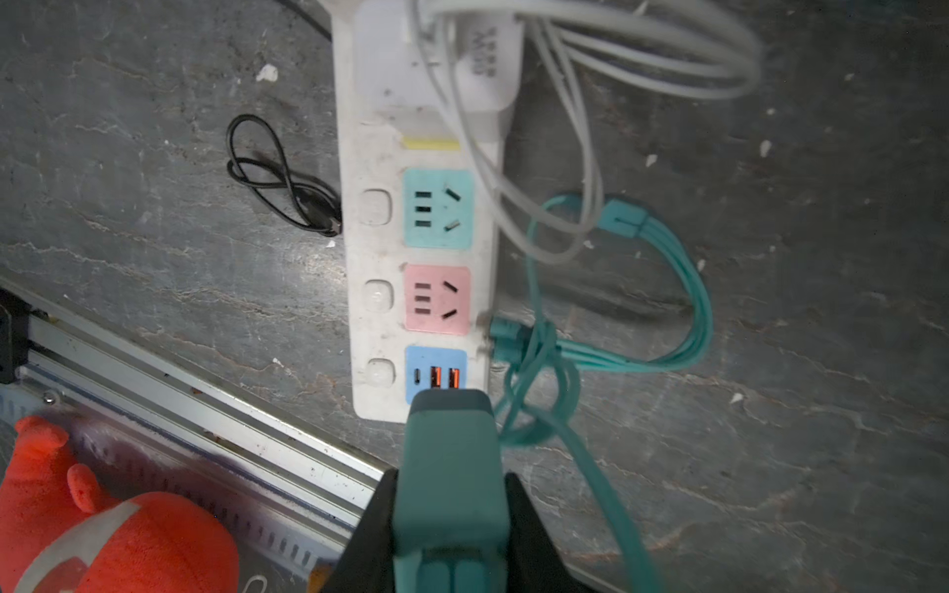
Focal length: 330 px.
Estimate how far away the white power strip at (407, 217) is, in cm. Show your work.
Physical size ≈ 7.2 cm
Edges: (344, 221), (489, 213)
Size in the image = √((489 - 344)² + (221 - 213)²) = 145 px
Distance = focal length · physical size / size in the image = 330 · 7.2 / 145 = 16.4 cm
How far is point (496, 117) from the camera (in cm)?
10.5
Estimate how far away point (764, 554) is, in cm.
21.7
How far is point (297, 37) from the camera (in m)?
0.174
